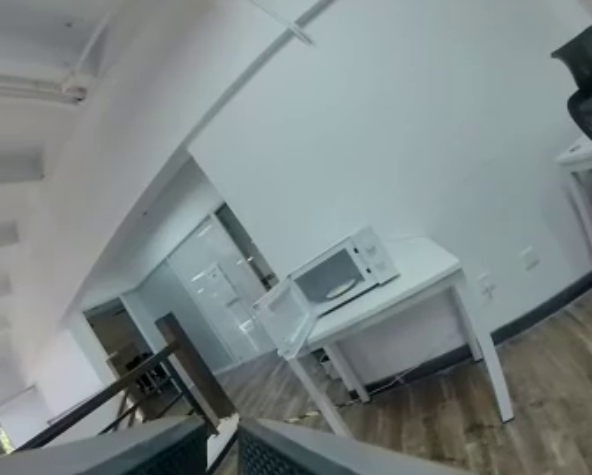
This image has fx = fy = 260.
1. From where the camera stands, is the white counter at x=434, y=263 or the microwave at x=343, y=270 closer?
Should be the white counter.
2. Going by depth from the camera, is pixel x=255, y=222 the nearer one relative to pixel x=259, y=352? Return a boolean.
True
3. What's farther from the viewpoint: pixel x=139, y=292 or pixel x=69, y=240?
Pixel x=139, y=292 lies farther out.
